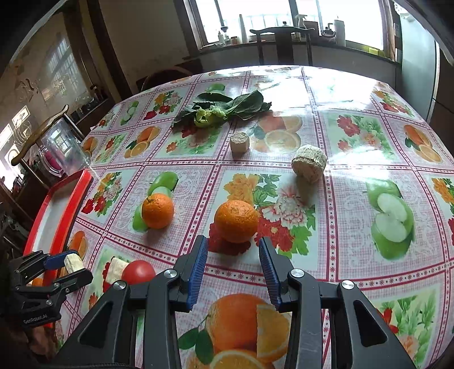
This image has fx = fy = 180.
Reading the objects left to right like words in a sentence, does the orange at pixel (235,218) come after or before the red tomato at pixel (139,270)?
1. before 2. after

2

If the orange at pixel (235,218) rolls and bumps the red tomato at pixel (139,270), does the red tomato at pixel (139,270) get pushed left or right as the camera sees it?
1. right 2. left

2

